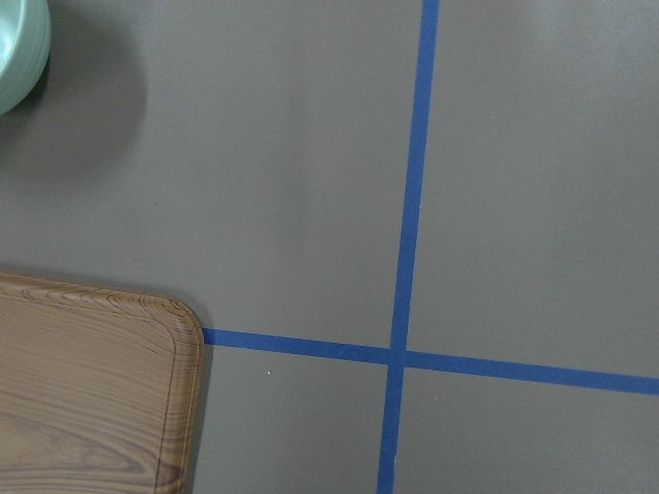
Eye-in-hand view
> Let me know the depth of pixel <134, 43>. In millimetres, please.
About 313 mm.
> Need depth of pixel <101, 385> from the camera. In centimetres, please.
About 29.3 cm.
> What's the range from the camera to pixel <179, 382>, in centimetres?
About 29.3 cm.
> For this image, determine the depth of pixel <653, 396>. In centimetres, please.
About 28.2 cm.
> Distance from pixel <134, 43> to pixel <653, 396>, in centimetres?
About 39.0 cm.
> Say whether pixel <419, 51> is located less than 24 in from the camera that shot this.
Yes.
